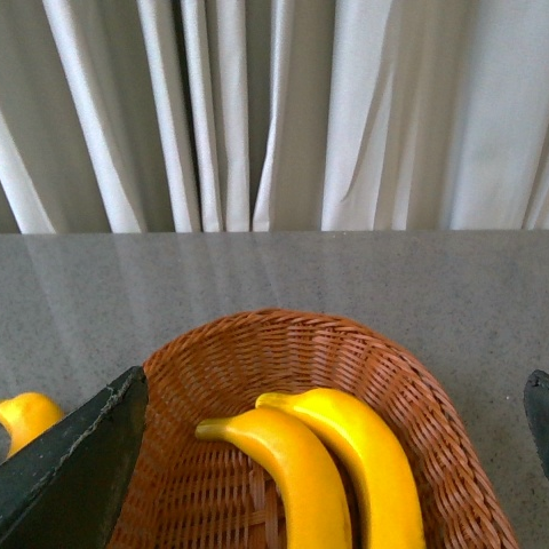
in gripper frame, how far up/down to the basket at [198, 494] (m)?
down: 0.217 m
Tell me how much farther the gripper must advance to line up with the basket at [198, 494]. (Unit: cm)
12.2 cm
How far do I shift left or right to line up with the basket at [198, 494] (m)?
left: 0.078 m
